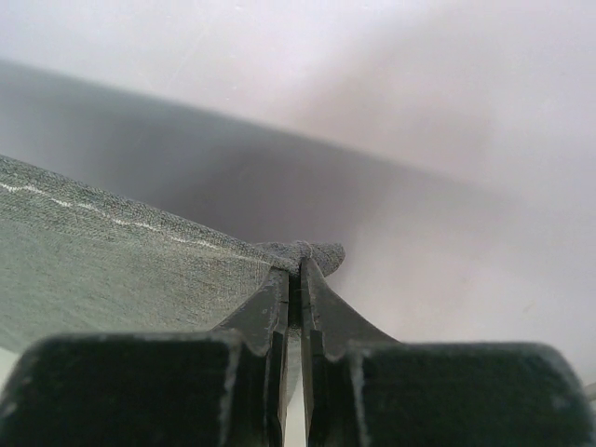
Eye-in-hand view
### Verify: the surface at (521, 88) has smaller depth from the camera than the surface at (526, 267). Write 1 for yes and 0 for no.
1

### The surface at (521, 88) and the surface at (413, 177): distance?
around 99 mm

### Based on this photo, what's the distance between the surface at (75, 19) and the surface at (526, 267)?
around 450 mm

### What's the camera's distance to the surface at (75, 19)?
around 302 mm

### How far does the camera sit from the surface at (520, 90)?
around 234 mm

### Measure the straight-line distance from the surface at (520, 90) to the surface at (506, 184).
around 74 mm

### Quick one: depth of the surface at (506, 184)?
around 279 mm

